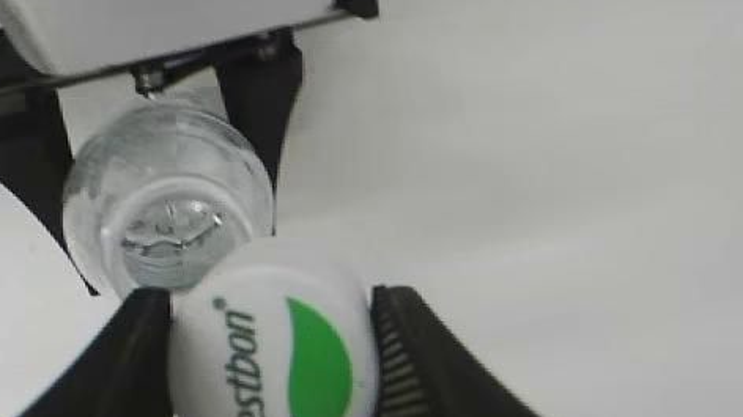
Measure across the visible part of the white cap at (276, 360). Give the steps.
Physical size ≈ 2.9 cm
Edge pixels: (169, 360), (377, 360)
Apparent size = 377 - 169 = 208 px
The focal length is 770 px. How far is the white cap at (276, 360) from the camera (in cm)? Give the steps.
Depth = focal length × physical size / apparent size = 770 × 2.9 / 208 = 10.7 cm
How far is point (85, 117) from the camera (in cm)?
31.1
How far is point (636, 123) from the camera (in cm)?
34.4
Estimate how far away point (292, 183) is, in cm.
33.0
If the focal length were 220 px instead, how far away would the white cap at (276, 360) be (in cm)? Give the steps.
Depth = focal length × physical size / apparent size = 220 × 2.9 / 208 = 3.1 cm
